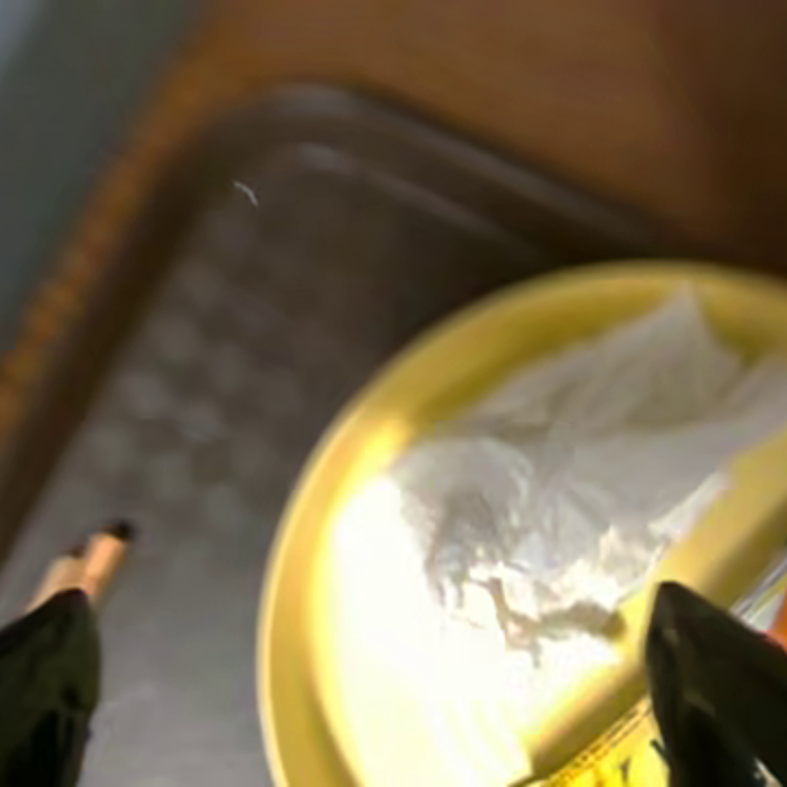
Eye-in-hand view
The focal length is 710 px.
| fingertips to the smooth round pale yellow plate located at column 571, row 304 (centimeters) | 11.2 |
